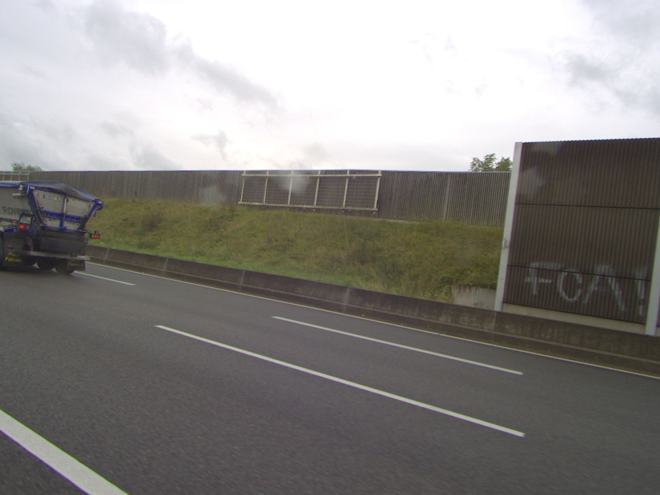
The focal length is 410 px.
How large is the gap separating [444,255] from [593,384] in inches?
416

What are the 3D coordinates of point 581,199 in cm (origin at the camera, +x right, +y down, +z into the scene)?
(777, -143, 1303)

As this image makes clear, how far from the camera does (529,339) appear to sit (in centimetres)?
1198

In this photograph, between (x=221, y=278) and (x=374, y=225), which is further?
(x=374, y=225)

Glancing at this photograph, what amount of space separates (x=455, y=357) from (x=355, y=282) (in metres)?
8.70

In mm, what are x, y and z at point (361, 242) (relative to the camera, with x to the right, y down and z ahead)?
(1506, -235, 19841)

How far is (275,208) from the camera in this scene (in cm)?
2770

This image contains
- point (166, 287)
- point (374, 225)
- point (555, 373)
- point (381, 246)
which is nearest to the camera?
point (555, 373)

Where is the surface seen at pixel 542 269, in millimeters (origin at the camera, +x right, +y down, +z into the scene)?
(6802, 682, 13400)

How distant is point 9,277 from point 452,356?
12112 millimetres

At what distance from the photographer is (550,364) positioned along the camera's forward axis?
31.7 feet

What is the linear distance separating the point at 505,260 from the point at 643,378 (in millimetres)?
5157

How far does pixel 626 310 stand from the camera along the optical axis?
12293mm

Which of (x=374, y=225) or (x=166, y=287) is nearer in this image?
(x=166, y=287)

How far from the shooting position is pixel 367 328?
36.7 ft

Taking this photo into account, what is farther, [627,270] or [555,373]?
[627,270]

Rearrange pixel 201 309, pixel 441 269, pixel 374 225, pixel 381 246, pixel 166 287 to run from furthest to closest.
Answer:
pixel 374 225
pixel 381 246
pixel 441 269
pixel 166 287
pixel 201 309

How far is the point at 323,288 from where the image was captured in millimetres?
15435

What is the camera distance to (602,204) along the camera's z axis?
12.8 meters

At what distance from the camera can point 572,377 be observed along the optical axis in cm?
834

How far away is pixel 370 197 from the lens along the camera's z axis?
24.4 m

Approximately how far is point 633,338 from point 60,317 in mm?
13308

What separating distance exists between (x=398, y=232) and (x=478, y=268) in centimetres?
507
